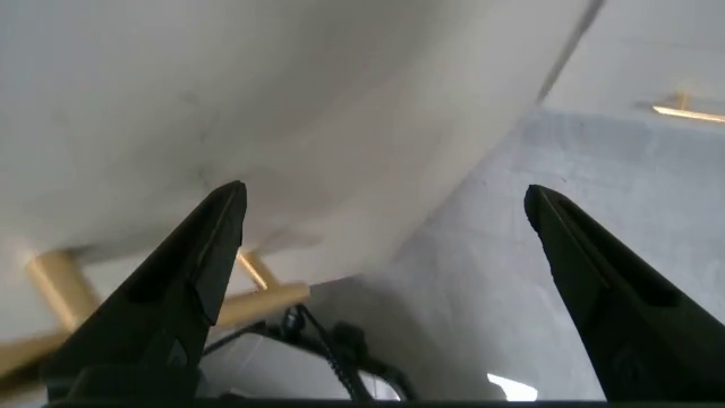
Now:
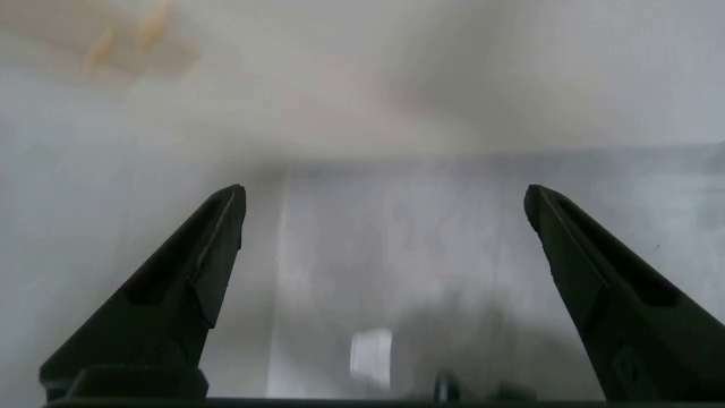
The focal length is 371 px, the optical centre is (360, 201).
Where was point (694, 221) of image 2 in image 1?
[505, 164]
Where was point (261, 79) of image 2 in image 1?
out of view
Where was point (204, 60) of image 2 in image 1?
out of view
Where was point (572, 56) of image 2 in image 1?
out of view
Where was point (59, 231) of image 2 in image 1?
out of view
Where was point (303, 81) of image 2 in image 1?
out of view
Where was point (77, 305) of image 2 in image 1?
out of view
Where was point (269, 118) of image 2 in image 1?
out of view
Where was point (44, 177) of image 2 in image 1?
out of view
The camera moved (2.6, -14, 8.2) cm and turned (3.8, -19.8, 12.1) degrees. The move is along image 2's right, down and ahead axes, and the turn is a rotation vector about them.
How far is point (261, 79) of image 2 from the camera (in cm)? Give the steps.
Same point in image 1: out of view, so can't triangulate
Estimated depth ~ 32.6 cm
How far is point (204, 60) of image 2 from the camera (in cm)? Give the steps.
Same point in image 1: out of view, so can't triangulate
Estimated depth ~ 29.4 cm
